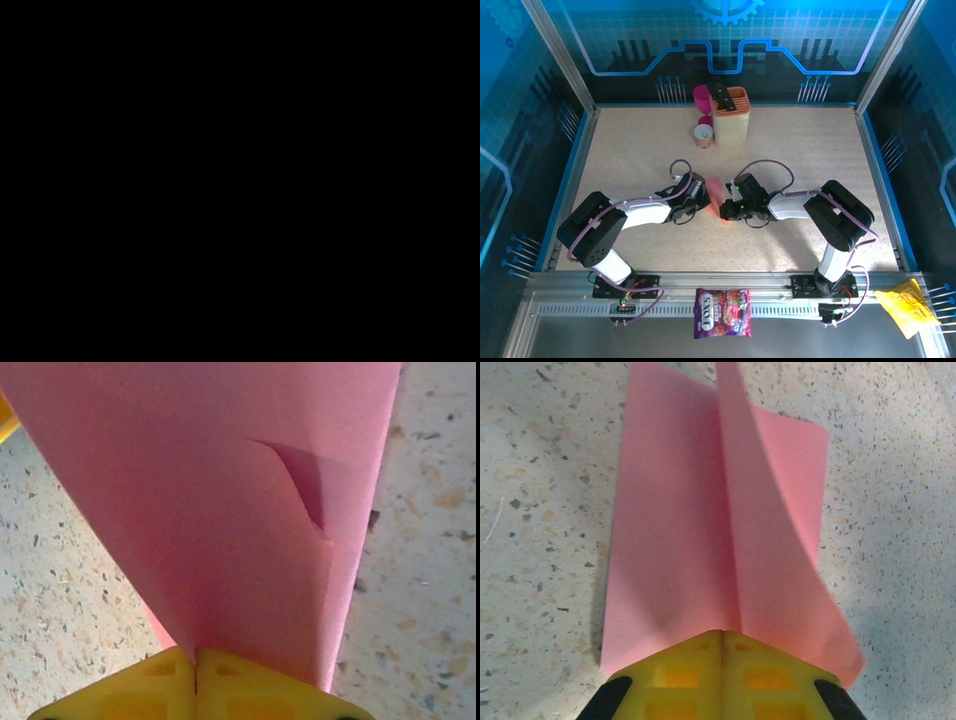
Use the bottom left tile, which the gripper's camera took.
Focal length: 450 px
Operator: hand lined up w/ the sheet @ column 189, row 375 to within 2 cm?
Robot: No.
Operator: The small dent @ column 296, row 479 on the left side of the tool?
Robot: No.
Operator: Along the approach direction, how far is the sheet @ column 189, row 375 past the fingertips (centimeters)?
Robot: 1.3 cm.
